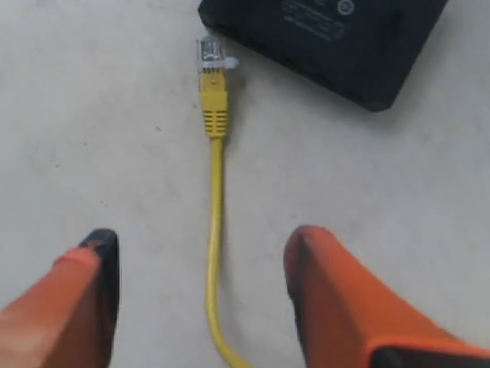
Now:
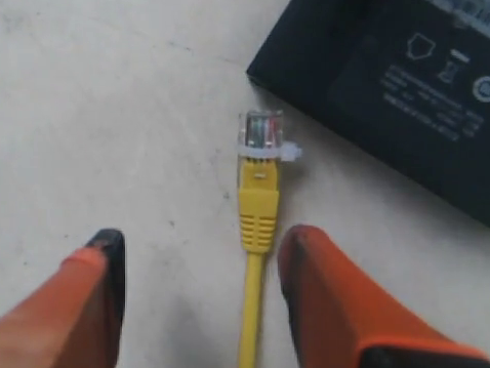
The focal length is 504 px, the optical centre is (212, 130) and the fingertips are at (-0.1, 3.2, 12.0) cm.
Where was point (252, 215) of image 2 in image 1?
[211, 110]
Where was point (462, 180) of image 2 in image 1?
[336, 66]
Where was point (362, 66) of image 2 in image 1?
out of view
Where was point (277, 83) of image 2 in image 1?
[218, 15]
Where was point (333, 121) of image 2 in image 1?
[254, 35]
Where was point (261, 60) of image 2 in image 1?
[207, 1]
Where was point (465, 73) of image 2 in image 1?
out of view
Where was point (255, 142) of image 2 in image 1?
[208, 57]
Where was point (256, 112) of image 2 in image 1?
[207, 39]
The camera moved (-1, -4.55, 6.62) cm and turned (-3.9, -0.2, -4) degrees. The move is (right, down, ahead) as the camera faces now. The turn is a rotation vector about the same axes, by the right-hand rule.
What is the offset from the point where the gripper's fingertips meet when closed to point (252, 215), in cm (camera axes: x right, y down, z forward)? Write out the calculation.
In image 1: (211, 110)
Lens distortion: small
Corrected for the turn = (211, 110) rotated by (3.9, 0.2, 4) degrees = (215, 76)
Shift in y = 76 - 215 = -139 px
Pixels from centre = 76 - 130 = -54 px
Depth = (focal length * move down - pixels from centre * move ahead) / shift = (504 * (-4.55) - (-54) * 6.62) / (-139) = (-2293.2 - (-357.48)) / (-139) = -1935.72 / (-139) = 13.9 cm
Right of the camera = (x - centre x) * depth / focal length = (252 - 212) * 13.9 / 504 = 1.1 cm
Down from the camera = (y - centre y) * depth / focal length = (215 - 130) * 13.9 / 504 = 2.3 cm
From the fingertips = (right, down, depth) - fingertips = (1.1, 2.3, 13.9) - (-0.1, 3.2, 12.0) = (1.2, -0.9, 1.9) cm
Between the fingers? no
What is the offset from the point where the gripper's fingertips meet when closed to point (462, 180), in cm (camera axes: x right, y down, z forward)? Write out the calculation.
In image 1: (336, 66)
Lens distortion: small
Corrected for the turn = (336, 66) rotated by (3.9, 0.2, 4) degrees = (345, 40)
Shift in y = 40 - 180 = -140 px
Pixels from centre = 40 - 130 = -90 px
Depth = (focal length * move down - pixels from centre * move ahead) / shift = (504 * (-4.55) - (-90) * 6.62) / (-140) = (-2293.2 - (-595.8)) / (-140) = -1697.4 / (-140) = 12.1 cm
Right of the camera = (x - centre x) * depth / focal length = (462 - 212) * 12.1 / 504 = 6.0 cm
Down from the camera = (y - centre y) * depth / focal length = (180 - 130) * 12.1 / 504 = 1.2 cm
From the fingertips = (right, down, depth) - fingertips = (6.0, 1.2, 12.1) - (-0.1, 3.2, 12.0) = (6.1, -2.0, 0.1) cm
Between the fingers? no
